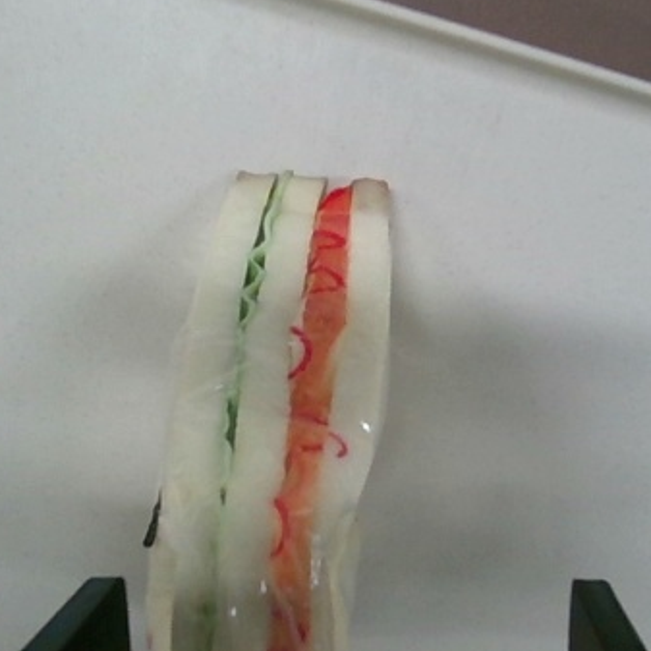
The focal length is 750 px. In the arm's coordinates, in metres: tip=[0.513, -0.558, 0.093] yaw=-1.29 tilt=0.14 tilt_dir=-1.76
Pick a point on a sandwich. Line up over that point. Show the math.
Sandwich: pixel (275, 458)
Going straight down, the gripper lands at: (351, 556)
Error right in the picture ≈ -0.017 m
Error up in the picture ≈ 0.024 m
Picture right, in the arm's axes = (cos(yaw), sin(yaw)) = (cos(-1.29), sin(-1.29)) = (0.277, -0.961)
Picture up, in the arm's axes = (-sin(yaw), cos(yaw)) = (0.961, 0.277)
Move = error right × picture right + error up × picture up = -0.017 × (0.277, -0.961) + 0.024 × (0.961, 0.277) = (0.018, 0.023) m
Goal = tip + move = (0.513, -0.558) + (0.018, 0.023) = (0.531, -0.535) m
Distance to move = √(0.018² + 0.023²) = 0.029 m
Already lined up (within 0.02 m)? 0.029 ≥ 0.02, so no
